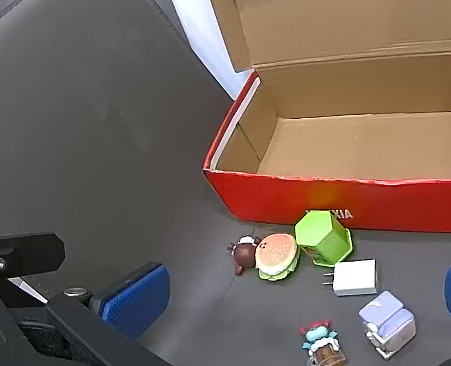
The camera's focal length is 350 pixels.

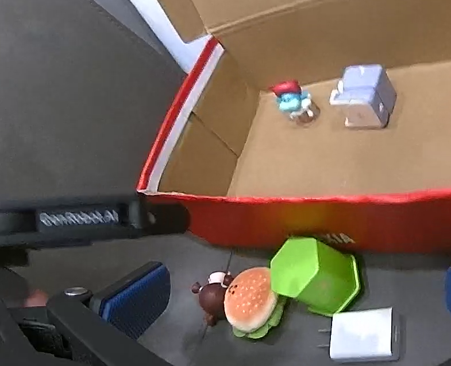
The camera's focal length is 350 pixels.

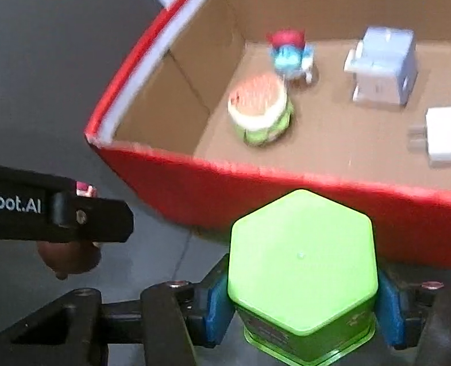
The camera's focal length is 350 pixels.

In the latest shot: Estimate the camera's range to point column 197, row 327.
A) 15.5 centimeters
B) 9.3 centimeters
B) 9.3 centimeters
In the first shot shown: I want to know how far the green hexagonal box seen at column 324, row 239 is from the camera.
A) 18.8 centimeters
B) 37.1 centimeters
B) 37.1 centimeters
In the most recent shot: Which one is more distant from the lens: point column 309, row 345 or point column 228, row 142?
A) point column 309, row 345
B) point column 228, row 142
B) point column 228, row 142
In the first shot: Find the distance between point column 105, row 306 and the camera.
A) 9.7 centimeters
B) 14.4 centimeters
A) 9.7 centimeters
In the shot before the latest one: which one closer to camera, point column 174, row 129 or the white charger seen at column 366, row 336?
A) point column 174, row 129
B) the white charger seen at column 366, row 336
B) the white charger seen at column 366, row 336
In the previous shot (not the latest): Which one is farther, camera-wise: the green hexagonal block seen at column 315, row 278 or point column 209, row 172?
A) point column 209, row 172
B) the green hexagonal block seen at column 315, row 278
A) point column 209, row 172
